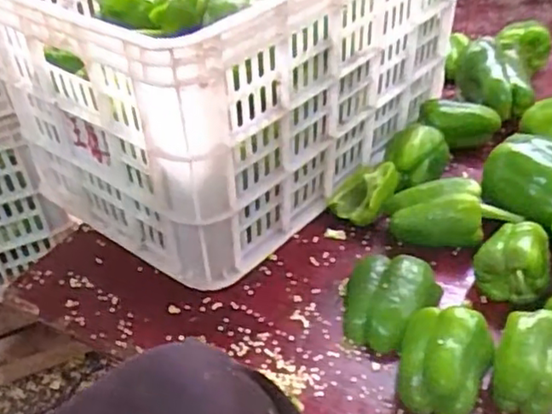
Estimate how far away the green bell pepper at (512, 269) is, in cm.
67.1
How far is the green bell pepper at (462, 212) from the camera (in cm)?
72.2
